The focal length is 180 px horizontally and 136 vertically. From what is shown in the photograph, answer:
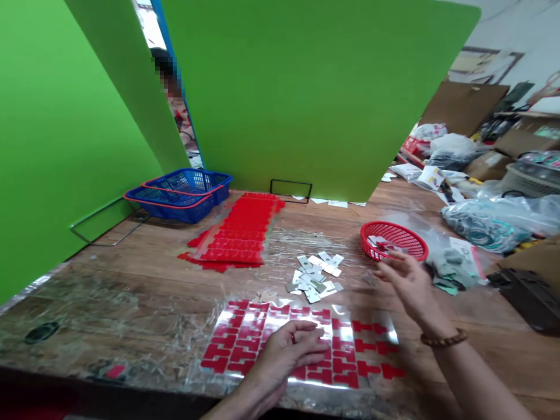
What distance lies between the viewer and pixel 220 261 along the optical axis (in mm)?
437

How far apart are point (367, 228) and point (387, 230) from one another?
0.086 m

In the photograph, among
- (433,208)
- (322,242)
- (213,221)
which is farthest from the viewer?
(433,208)

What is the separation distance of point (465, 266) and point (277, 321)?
518mm

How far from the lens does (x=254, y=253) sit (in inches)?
17.92

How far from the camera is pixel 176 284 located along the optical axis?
395 mm

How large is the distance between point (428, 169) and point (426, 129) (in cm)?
72.1

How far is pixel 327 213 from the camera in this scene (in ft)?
2.084

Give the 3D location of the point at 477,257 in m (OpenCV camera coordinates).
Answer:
(0.604, 0.191, 0.492)

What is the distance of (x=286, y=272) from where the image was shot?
0.417m

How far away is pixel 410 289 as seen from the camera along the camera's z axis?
0.247 m

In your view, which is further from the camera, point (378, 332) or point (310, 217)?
point (310, 217)

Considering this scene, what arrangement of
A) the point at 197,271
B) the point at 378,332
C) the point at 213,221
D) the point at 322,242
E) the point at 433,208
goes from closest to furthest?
1. the point at 378,332
2. the point at 197,271
3. the point at 322,242
4. the point at 213,221
5. the point at 433,208

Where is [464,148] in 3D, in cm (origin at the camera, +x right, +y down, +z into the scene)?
(111.0, -48.9, 98.6)

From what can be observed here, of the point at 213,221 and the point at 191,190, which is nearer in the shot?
the point at 213,221

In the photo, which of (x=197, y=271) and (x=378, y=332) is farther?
(x=197, y=271)

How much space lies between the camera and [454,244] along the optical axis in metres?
0.530

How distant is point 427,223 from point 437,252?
8.95 inches

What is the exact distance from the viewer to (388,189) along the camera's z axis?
0.848 metres

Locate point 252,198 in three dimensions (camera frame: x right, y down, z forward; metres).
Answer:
(-0.093, -0.054, 0.665)

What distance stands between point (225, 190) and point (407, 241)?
59.4 cm

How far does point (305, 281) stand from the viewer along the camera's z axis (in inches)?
15.54

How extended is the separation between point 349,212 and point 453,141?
1.145 meters
